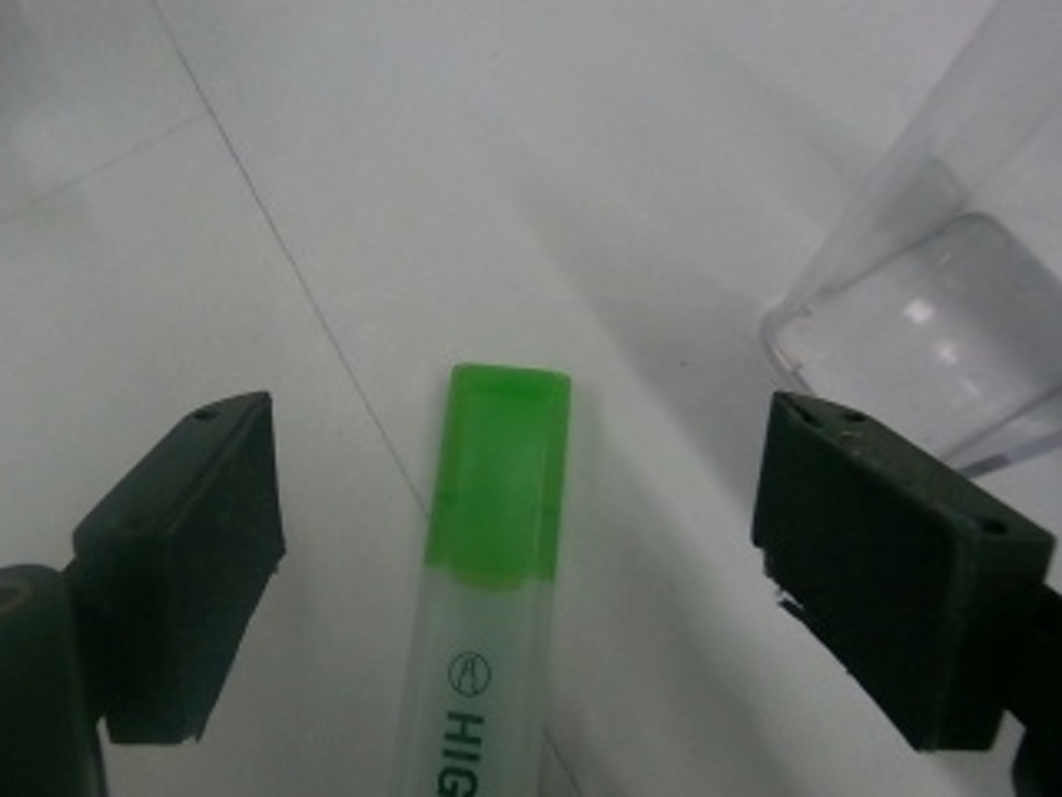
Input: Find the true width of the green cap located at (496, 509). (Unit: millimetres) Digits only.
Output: 23
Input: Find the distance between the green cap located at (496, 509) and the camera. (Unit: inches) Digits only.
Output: 5.1
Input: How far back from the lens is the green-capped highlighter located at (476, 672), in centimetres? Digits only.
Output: 12.1
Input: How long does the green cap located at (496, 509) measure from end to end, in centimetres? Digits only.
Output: 4.0
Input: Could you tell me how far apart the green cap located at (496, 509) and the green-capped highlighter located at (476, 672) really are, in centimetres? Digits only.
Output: 2.8
